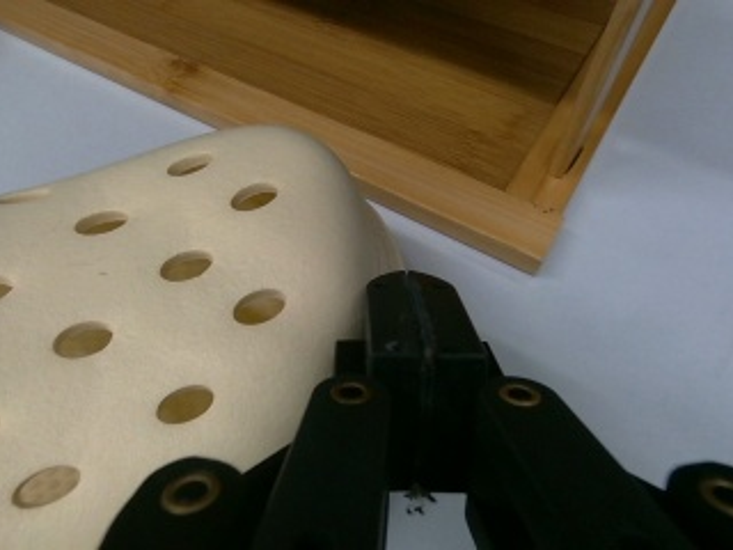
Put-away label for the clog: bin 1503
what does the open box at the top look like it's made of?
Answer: It looks like it's made of wood, possibly bamboo.
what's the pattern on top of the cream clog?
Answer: rows of round holes
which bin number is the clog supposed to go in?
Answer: bin 1503
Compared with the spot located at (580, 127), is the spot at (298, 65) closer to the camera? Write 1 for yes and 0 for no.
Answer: 0
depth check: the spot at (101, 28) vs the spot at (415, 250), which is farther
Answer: the spot at (101, 28)
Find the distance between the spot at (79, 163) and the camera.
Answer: approx. 20.0 cm
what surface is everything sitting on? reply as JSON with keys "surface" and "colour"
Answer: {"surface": "plain flat surface", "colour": "white"}
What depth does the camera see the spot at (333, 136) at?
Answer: approx. 18.8 cm
